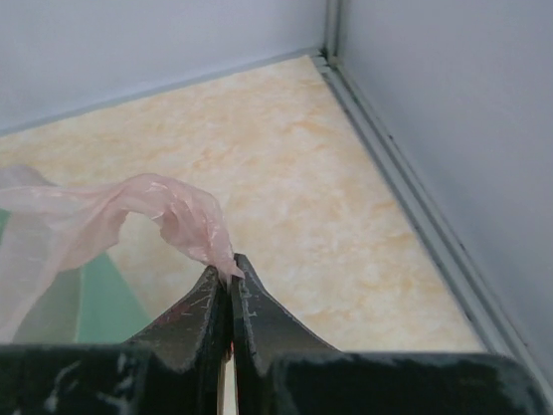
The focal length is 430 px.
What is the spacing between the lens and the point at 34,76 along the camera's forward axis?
2.168ft

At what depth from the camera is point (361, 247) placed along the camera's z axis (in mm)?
550

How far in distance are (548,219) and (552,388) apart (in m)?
0.18

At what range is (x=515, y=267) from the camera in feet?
1.64

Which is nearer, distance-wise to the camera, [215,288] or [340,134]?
[215,288]

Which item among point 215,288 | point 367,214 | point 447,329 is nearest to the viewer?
point 215,288

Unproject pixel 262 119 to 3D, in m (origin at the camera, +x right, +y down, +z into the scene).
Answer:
(-0.024, -0.139, 0.680)

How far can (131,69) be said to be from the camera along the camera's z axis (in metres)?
0.71

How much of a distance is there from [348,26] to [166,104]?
334mm

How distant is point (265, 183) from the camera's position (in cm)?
61.0

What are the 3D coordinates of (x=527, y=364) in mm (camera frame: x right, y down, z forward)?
(267, 168, 480)

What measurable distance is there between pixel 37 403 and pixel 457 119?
0.56 meters

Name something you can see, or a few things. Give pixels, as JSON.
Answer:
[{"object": "bag", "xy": [117, 210]}, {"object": "bin", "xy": [102, 305]}]

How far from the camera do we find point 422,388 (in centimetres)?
3.3

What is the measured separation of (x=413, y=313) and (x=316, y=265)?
12.2cm

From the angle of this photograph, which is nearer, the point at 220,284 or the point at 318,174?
the point at 220,284

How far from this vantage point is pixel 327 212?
0.58 m

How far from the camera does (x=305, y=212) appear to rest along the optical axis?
22.88 inches
